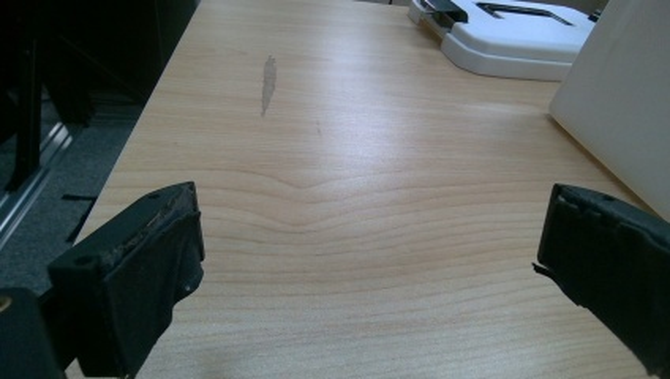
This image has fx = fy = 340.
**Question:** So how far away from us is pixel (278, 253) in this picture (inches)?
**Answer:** 7.3 inches.

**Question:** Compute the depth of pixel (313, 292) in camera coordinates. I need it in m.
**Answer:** 0.171 meters.

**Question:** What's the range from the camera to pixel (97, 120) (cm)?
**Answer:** 145.6 centimeters.

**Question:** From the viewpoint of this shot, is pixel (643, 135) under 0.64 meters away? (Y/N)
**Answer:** Y.

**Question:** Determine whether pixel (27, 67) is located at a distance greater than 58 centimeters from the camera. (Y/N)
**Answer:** Y.

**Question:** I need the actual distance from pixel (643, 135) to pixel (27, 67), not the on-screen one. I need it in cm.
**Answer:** 144.0 centimeters.

